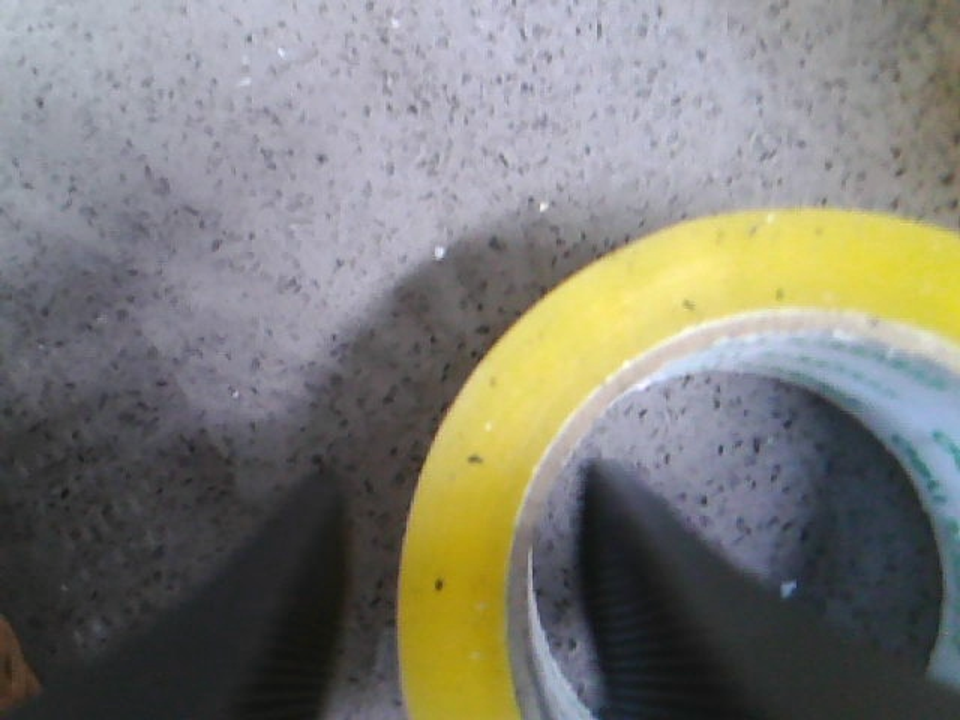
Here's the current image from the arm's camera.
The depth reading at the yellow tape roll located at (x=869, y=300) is 101 millimeters.
